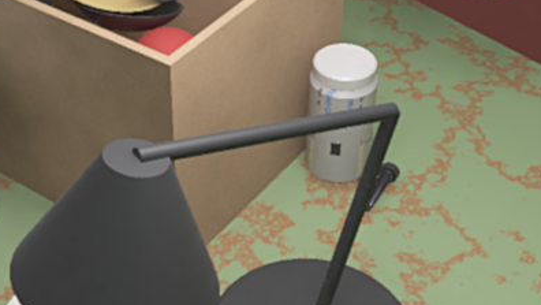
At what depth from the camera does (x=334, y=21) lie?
0.940 m

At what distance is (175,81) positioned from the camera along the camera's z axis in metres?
0.740

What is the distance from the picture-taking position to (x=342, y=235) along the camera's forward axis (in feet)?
2.473

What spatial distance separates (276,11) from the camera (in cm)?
83.5

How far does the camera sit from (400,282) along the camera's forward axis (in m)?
0.867

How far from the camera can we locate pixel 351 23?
1176mm

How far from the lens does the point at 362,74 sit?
2.902ft

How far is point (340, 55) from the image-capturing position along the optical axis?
90.6 cm

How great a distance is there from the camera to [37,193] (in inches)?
36.94
